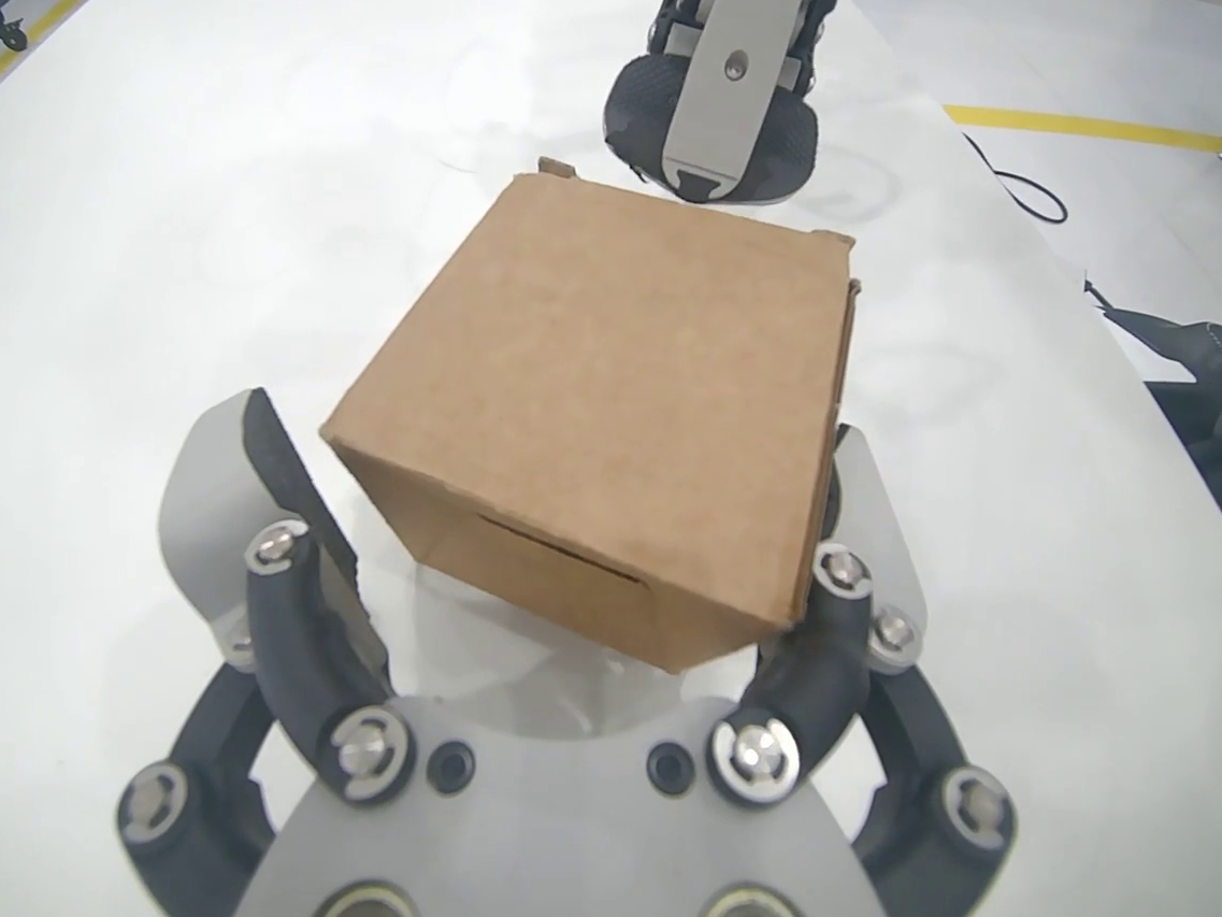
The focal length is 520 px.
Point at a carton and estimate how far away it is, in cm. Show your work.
Position in the image: (611, 389)
Edge pixels: (374, 356), (829, 472)
Span in pixels = sqrt((829 - 374)^2 + (472 - 356)^2) = 470 px
Actual span ≈ 8.5 cm
Depth = focal length * actual span / span in pixels = 520 * 8.5 / 470 = 9.4 cm
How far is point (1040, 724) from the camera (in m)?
0.138
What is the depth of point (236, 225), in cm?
22.8
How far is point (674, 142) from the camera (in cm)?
11.9
